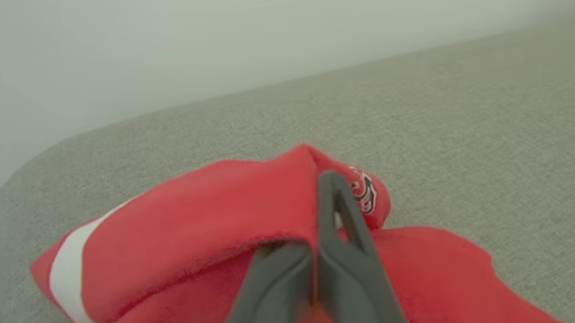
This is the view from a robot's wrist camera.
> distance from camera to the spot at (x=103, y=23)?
It's roughly 17.4 inches from the lens.
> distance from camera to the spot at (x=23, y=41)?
It's roughly 16.8 inches from the lens.
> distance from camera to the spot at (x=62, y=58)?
It's roughly 17.8 inches from the lens.
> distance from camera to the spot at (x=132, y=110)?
It's roughly 20.4 inches from the lens.
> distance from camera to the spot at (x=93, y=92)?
It's roughly 19.2 inches from the lens.
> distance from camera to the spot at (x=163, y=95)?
It's roughly 20.5 inches from the lens.
